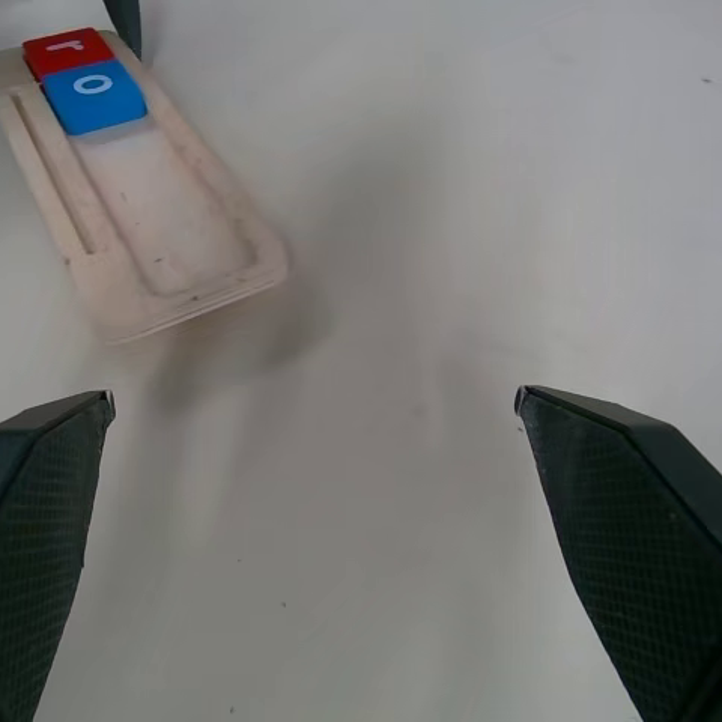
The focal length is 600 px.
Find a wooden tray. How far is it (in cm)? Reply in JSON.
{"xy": [163, 239], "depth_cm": 18.9}
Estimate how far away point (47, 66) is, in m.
0.240
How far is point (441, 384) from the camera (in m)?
0.170
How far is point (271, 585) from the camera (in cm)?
13.9
